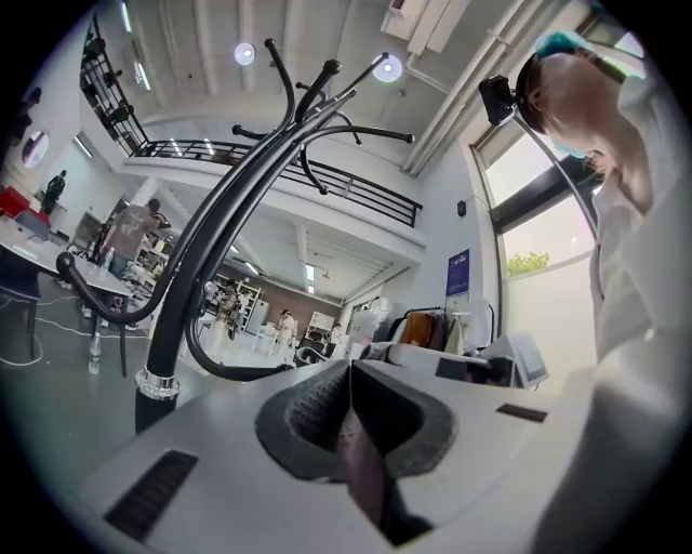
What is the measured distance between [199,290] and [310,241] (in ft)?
11.20

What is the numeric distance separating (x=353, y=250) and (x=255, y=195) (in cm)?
318.0

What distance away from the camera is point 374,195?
2823mm

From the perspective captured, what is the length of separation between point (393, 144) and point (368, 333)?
14.270 ft

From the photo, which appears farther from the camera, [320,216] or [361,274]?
[361,274]

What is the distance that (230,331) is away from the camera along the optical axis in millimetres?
2955

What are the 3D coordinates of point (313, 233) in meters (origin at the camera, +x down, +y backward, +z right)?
(-0.857, -3.042, -0.696)

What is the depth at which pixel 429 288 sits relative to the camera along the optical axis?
194.6cm

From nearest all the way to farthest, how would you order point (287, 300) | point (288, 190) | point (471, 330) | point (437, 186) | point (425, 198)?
point (471, 330)
point (288, 190)
point (437, 186)
point (425, 198)
point (287, 300)

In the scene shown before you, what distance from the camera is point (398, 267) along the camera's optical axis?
306.2 cm

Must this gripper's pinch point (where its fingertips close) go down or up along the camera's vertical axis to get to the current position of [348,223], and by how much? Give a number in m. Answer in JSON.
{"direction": "up", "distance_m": 0.830}

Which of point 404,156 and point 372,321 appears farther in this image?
point 404,156

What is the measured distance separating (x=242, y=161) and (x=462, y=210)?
2200mm

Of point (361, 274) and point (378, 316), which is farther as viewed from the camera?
point (361, 274)

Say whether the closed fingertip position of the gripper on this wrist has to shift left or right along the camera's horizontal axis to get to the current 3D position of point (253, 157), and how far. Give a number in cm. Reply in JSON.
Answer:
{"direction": "left", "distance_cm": 13.5}

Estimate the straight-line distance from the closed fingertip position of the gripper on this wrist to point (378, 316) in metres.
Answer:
2.21

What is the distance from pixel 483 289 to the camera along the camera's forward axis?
1.17 metres

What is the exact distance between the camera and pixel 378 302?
2.39m

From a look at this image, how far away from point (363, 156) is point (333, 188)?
4.882ft

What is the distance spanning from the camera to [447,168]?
2328 mm

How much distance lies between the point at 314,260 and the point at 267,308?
2.56 meters

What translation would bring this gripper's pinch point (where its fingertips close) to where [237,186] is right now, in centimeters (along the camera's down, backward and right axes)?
(-16.4, -5.1, -14.4)

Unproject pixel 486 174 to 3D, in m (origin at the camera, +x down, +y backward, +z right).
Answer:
(-1.565, -1.798, 2.076)

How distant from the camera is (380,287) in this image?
151.26 inches

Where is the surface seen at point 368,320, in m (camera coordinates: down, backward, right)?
(0.676, -2.489, 0.296)

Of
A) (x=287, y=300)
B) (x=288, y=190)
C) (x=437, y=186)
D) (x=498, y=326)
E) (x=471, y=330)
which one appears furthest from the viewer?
(x=287, y=300)

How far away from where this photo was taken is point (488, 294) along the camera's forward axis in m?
1.17
